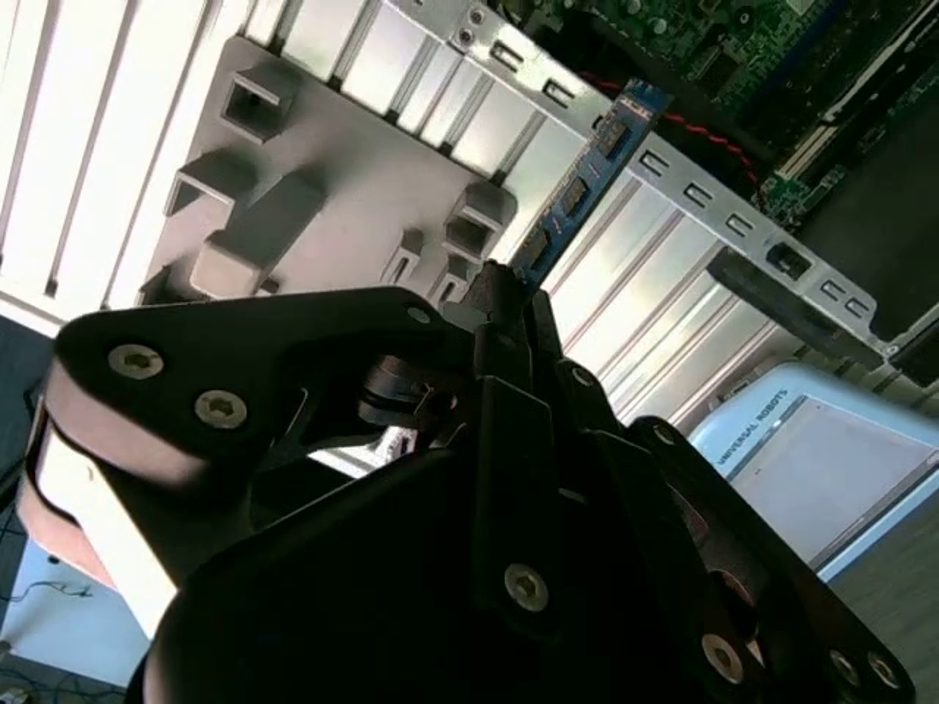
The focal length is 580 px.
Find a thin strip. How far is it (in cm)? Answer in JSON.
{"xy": [586, 175], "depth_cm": 15.1}
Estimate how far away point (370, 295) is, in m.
0.12
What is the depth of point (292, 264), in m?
0.41
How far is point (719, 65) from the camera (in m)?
0.34
